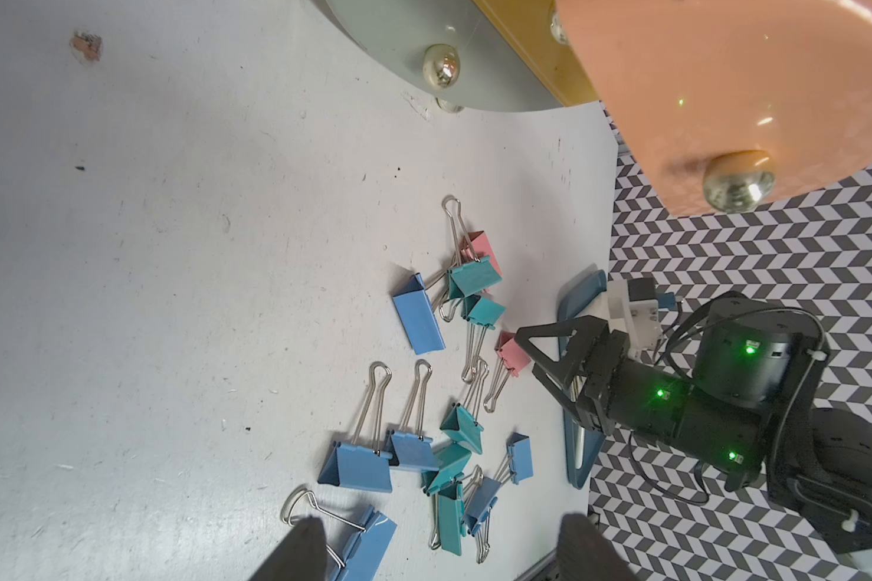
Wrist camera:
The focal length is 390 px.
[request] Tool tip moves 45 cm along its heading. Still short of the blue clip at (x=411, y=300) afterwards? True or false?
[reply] False
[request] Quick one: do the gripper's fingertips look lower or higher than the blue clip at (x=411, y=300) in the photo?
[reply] Lower
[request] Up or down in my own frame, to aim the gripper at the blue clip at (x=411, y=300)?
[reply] down
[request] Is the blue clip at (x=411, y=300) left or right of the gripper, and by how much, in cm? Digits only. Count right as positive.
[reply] -0.7
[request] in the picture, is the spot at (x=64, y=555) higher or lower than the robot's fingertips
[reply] Lower
